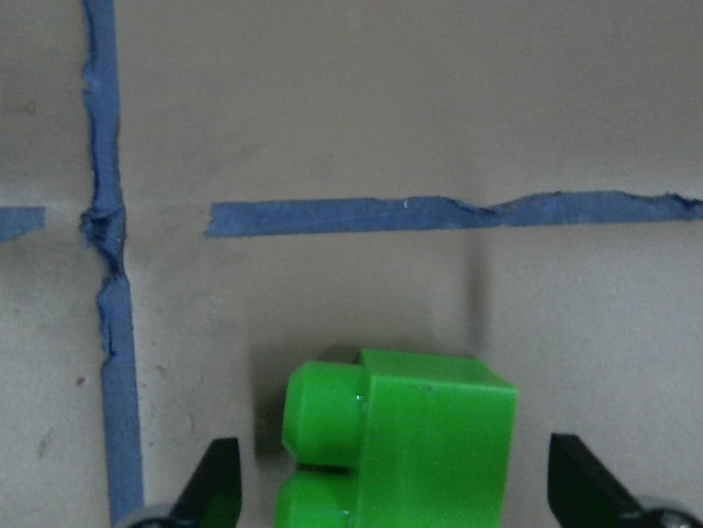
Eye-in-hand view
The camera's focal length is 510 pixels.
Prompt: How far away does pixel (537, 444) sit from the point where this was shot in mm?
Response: 164 mm

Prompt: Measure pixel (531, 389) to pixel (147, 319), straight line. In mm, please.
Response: 120 mm

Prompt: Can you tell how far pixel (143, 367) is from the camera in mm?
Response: 152 mm

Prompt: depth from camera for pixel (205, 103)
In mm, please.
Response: 148 mm

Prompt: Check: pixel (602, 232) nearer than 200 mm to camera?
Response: Yes

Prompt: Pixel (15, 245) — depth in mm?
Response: 146 mm

